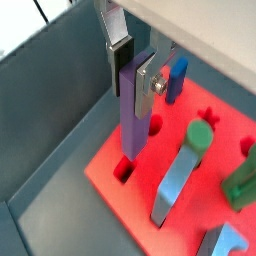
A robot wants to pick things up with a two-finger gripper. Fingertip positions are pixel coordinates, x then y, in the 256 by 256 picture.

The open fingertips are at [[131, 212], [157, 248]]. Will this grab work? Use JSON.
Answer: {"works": false, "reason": "misses"}

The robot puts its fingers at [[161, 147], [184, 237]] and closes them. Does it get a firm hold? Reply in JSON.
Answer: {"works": true}

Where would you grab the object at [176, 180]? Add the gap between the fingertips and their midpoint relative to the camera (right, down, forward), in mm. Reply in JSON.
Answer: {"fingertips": [[156, 171], [189, 204]], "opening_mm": 38, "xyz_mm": [47, 45, 156]}

